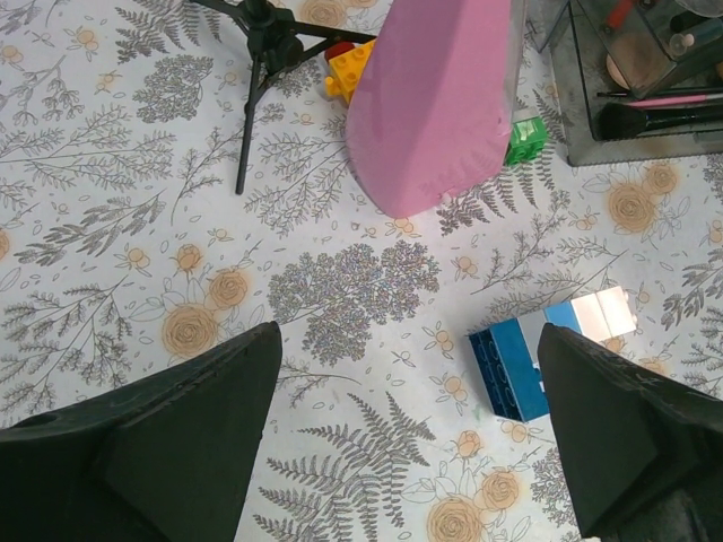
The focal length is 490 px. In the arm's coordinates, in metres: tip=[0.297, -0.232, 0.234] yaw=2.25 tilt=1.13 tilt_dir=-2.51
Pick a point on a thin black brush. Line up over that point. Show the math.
Thin black brush: pixel (625, 121)
Going straight down, the gripper lands at: (379, 375)
Gap right in the picture ≈ 0.202 m
Gap up in the picture ≈ 0.211 m
Picture right, in the arm's axes = (cos(yaw), sin(yaw)) = (cos(2.25), sin(2.25)) = (-0.628, 0.778)
Picture up, in the arm's axes = (-sin(yaw), cos(yaw)) = (-0.778, -0.628)
Move = gap right · picture right + gap up · picture up = 0.202 · (-0.628, 0.778) + 0.211 · (-0.778, -0.628) = (-0.291, 0.025) m
Goal = tip + move = (0.297, -0.232) + (-0.291, 0.025) = (0.006, -0.207) m
Length of the move = √((-0.291)² + 0.025²) = 0.292 m
Lined up already (within 0.02 m)? 0.292 ≥ 0.02, so no
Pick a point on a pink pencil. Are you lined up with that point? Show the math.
Pink pencil: pixel (698, 98)
Going straight down, the gripper lands at: (379, 375)
Gap right in the picture ≈ 0.274 m
Gap up in the picture ≈ 0.239 m
Picture right, in the arm's axes = (cos(yaw), sin(yaw)) = (cos(2.25), sin(2.25)) = (-0.628, 0.778)
Picture up, in the arm's axes = (-sin(yaw), cos(yaw)) = (-0.778, -0.628)
Move = gap right · picture right + gap up · picture up = 0.274 · (-0.628, 0.778) + 0.239 · (-0.778, -0.628) = (-0.358, 0.063) m
Goal = tip + move = (0.297, -0.232) + (-0.358, 0.063) = (-0.061, -0.169) m
Length of the move = √((-0.358)² + 0.063²) = 0.364 m
Lined up (within 0.02 m)? 0.364 ≥ 0.02, so no
